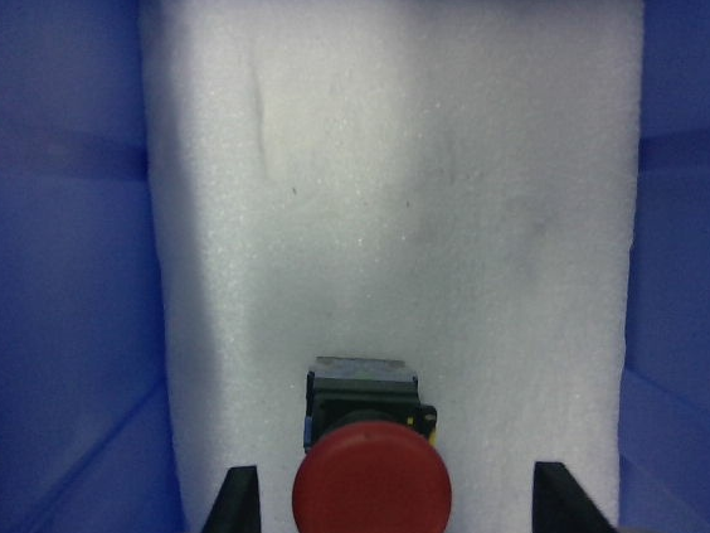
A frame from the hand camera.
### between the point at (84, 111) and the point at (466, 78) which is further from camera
For the point at (84, 111) versus the point at (466, 78), the deeper object is the point at (466, 78).

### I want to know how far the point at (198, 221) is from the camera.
The point at (198, 221) is at a depth of 20.2 centimetres.

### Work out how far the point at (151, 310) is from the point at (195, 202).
In the real scene, the point at (151, 310) and the point at (195, 202) are separated by 4.0 centimetres, point to point.

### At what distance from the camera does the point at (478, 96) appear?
The photo places the point at (478, 96) at a depth of 20.2 centimetres.

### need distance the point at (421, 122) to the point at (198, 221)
The point at (421, 122) and the point at (198, 221) are 8.4 centimetres apart.

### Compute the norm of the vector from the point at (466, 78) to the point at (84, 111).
As the crow flies, the point at (466, 78) to the point at (84, 111) is 12.2 centimetres.

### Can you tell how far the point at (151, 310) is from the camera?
The depth at the point at (151, 310) is 19.9 centimetres.

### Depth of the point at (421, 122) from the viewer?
The depth of the point at (421, 122) is 20.2 centimetres.

